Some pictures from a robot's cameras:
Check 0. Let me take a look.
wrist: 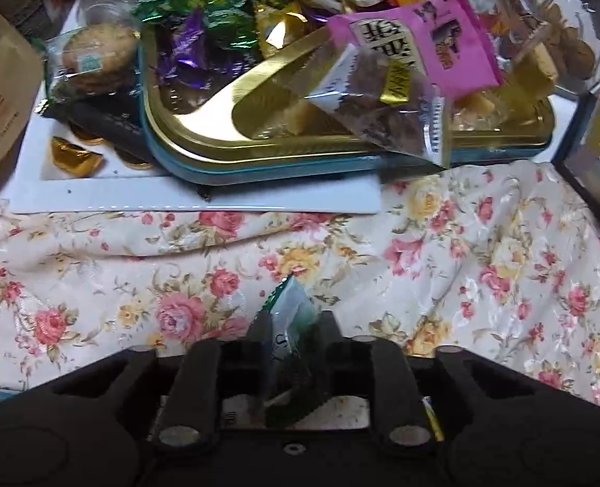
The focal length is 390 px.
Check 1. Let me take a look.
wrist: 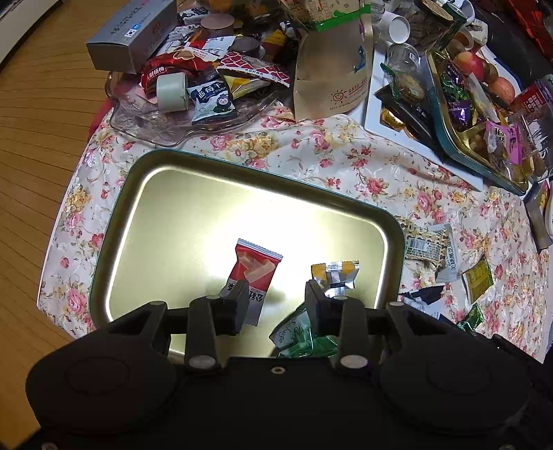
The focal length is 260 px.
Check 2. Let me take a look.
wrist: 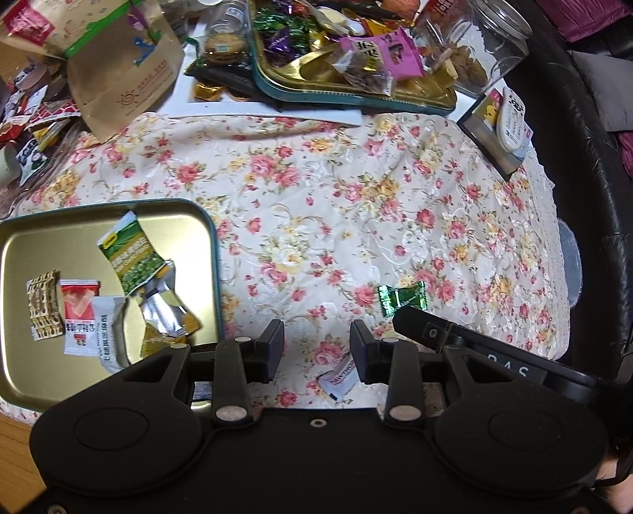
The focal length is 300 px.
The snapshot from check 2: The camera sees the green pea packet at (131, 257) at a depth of 23.9 centimetres.
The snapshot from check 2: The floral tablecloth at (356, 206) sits 31.5 centimetres from the camera.
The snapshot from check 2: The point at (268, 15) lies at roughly 25.9 centimetres from the camera.
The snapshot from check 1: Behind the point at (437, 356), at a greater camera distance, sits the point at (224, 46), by 22.0 centimetres.
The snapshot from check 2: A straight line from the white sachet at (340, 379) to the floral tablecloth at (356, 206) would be 18.2 centimetres long.
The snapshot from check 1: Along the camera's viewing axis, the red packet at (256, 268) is 25.0 centimetres out.
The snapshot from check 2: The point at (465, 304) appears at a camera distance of 32.6 centimetres.
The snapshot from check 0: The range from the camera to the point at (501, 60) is 24.8 centimetres.
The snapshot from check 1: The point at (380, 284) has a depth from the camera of 27.4 centimetres.
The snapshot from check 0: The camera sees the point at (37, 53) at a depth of 20.6 centimetres.
